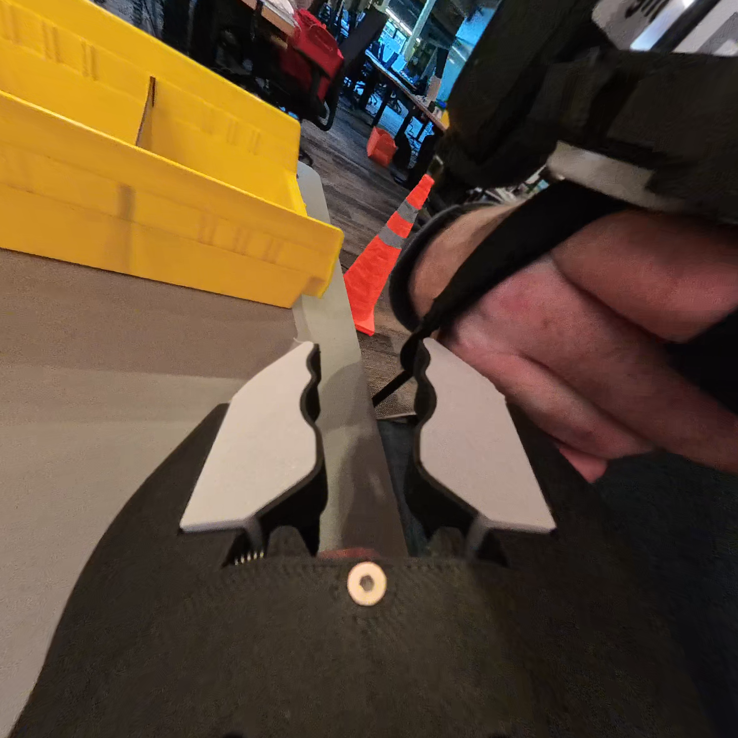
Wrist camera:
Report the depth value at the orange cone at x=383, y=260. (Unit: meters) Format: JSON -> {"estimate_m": 1.385}
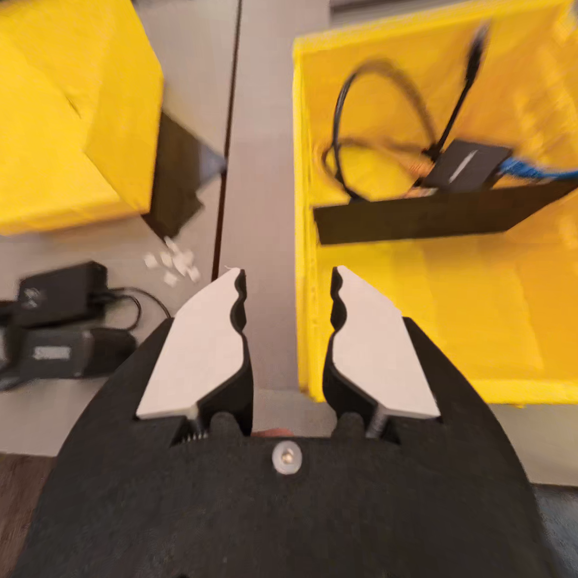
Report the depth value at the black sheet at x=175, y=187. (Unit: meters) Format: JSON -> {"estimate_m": 0.339}
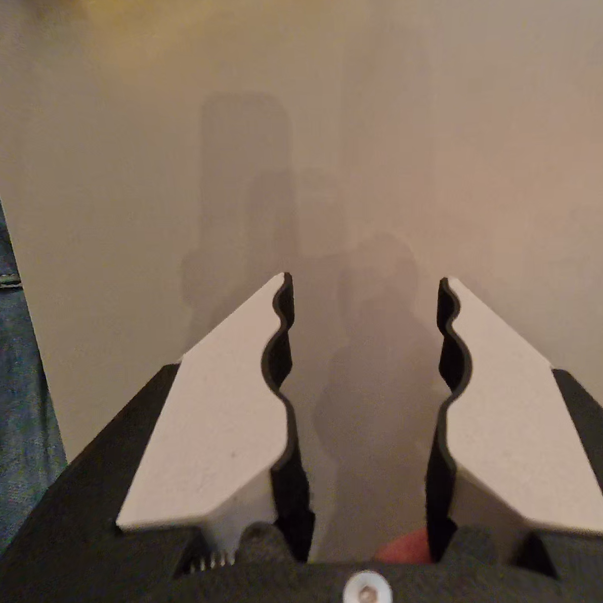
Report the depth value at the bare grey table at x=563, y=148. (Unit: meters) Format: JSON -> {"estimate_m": 0.188}
